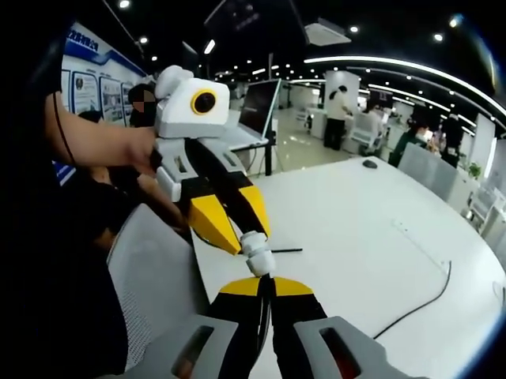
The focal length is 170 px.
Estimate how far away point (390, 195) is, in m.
0.572
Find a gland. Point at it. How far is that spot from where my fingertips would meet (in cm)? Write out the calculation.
Where the fingertips would meet: at (265, 273), depth ~ 12.5 cm
Gland: at (258, 253), depth ~ 10.9 cm
Forward = object depth - fingertip depth = 10.9 - 12.5 = -1.6 cm
Right of the fingertips ~ -0.5 cm
Down from the fingertips ~ -2.4 cm
Total distance = sqrt(forward**2 + right**2 + down**2) = sqrt((-1.6)**2 + (-0.5)**2 + (-2.4)**2) = 2.9 cm
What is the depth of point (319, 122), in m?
3.730
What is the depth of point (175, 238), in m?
0.350
